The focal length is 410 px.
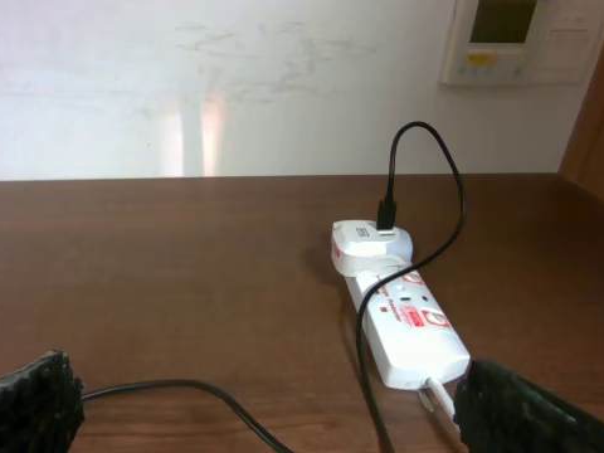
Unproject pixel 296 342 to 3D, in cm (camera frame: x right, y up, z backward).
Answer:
(-0.5, -9.5, -33.3)

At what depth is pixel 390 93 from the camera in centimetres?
59.1

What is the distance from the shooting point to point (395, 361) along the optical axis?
0.969ft

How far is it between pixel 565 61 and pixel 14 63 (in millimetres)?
747

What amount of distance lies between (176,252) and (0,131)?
33.2 centimetres

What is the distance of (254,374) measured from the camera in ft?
0.989

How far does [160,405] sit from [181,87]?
0.415 meters

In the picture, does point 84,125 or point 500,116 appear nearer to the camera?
point 84,125

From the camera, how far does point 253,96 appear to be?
0.561m

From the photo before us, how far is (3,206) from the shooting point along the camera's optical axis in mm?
496

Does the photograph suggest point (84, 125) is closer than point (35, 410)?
No

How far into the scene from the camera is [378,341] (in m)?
0.316

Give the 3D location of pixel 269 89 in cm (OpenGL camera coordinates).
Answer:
(-4.5, 18.8, -56.1)

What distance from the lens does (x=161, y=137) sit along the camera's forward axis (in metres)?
0.568

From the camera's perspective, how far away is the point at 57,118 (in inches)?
20.87

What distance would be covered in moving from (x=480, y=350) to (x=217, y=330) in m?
0.215

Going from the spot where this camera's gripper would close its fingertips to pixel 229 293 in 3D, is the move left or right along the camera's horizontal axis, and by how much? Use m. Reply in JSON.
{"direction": "left", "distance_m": 0.061}

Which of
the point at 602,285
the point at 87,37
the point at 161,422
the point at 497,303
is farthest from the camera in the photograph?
the point at 87,37

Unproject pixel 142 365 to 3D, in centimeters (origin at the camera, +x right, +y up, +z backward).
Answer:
(-12.1, -10.5, -30.0)

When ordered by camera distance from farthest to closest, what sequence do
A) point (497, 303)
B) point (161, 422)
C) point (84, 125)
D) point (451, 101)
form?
point (451, 101), point (84, 125), point (497, 303), point (161, 422)

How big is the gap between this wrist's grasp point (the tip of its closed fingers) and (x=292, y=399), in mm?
210

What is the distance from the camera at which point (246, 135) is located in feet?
1.927

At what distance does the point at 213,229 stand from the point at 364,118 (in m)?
0.282

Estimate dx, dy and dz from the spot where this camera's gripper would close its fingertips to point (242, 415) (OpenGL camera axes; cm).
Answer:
(-3.3, -9.2, -17.5)

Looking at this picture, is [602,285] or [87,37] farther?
[87,37]

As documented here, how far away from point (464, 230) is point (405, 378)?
275mm

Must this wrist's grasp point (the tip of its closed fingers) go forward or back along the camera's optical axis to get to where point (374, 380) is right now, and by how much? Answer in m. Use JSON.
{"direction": "forward", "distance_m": 0.211}
